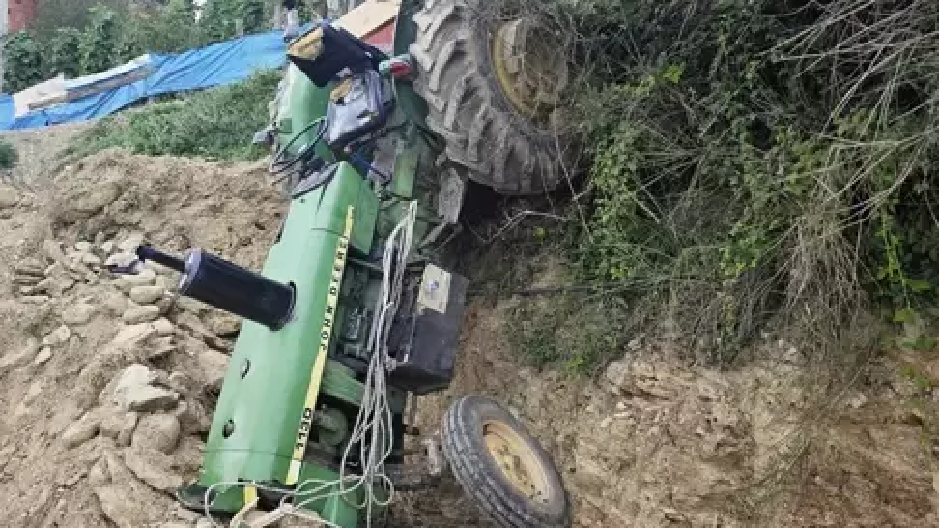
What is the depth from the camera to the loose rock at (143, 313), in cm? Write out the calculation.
Opposite edges: (122, 316), (160, 313)
Physical size parallel to the image plane ≈ 20.6 cm
Size in the image = sqrt((160 - 122)^2 + (316 - 313)^2) = 38 px
Focal length ≈ 900 px
Depth = focal length * physical size / size in the image = 900 * 20.6 / 38 = 487.9 cm
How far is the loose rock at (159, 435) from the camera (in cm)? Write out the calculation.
Opposite edges: (133, 432), (181, 432)
Physical size parallel to the image plane ≈ 20.8 cm
Size in the image = 181 - 133 = 48 px
Depth = focal length * physical size / size in the image = 900 * 20.8 / 48 = 390.0 cm
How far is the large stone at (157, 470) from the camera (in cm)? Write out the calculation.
Opposite edges: (123, 451), (183, 484)
Physical size parallel to the image plane ≈ 27.8 cm
Size in the image = sqrt((183 - 123)^2 + (484 - 451)^2) = 68 px
Depth = focal length * physical size / size in the image = 900 * 27.8 / 68 = 367.9 cm
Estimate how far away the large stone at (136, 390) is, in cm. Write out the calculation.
Opposite edges: (102, 395), (178, 399)
Physical size parallel to the image plane ≈ 34.5 cm
Size in the image = sqrt((178 - 102)^2 + (399 - 395)^2) = 76 px
Depth = focal length * physical size / size in the image = 900 * 34.5 / 76 = 408.6 cm
